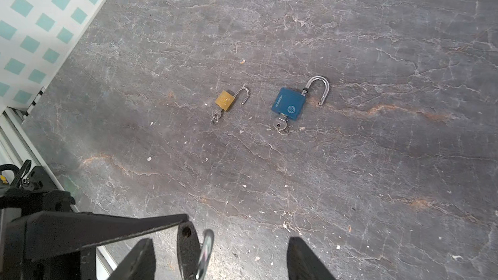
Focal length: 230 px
The left-right offset of the blue padlock seen at (290, 99) with respect to the end effector is 4 inches to the right.
Relative to the end effector, the brass padlock seen at (225, 99) falls on the right.
The blue padlock seen at (290, 99) lies ahead of the gripper tips, along the gripper axis, by 10 inches.
